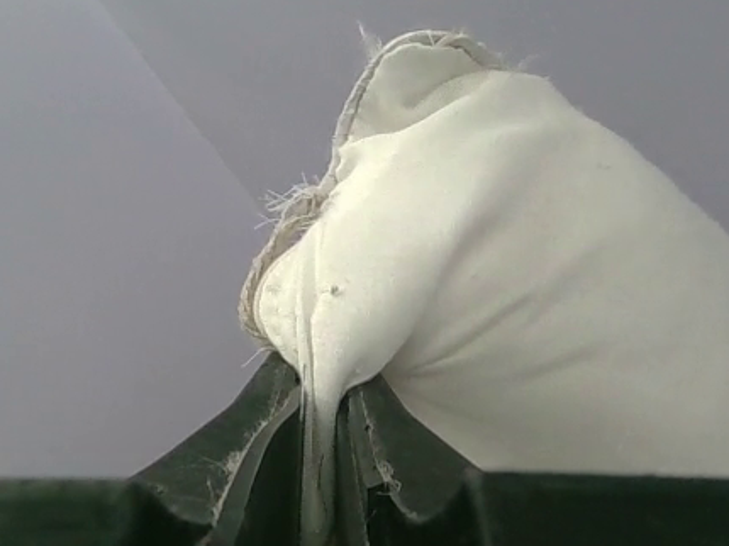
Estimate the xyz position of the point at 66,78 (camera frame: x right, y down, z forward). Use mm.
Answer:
(-385, -251, 843)

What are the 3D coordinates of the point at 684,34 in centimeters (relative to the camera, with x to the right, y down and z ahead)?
(19.9, -14.8, 42.4)

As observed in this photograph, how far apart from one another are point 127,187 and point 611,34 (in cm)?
63.2

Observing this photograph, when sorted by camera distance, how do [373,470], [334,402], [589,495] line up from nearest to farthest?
1. [589,495]
2. [373,470]
3. [334,402]

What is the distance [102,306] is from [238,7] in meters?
0.405

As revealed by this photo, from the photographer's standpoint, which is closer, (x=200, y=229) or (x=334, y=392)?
(x=334, y=392)

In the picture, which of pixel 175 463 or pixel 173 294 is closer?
pixel 175 463

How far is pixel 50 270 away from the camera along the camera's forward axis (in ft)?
2.655

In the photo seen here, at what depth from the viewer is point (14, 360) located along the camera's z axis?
0.781 meters

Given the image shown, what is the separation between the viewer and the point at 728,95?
435 mm

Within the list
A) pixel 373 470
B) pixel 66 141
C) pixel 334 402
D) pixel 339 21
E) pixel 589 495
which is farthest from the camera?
pixel 66 141

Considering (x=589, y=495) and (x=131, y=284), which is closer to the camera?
(x=589, y=495)

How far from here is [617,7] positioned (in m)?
0.438

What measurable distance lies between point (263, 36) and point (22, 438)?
0.549 meters

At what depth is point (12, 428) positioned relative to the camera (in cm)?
77.3

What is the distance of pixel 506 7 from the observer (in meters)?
0.488

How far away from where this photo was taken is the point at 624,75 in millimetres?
467

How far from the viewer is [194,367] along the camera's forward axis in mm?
886

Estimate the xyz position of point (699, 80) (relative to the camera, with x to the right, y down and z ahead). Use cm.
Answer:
(21.5, -12.4, 43.9)

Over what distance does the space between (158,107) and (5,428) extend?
17.95 inches

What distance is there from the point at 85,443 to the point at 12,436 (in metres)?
0.085

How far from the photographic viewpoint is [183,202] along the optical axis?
0.901 m

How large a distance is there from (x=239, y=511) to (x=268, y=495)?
0.019 meters
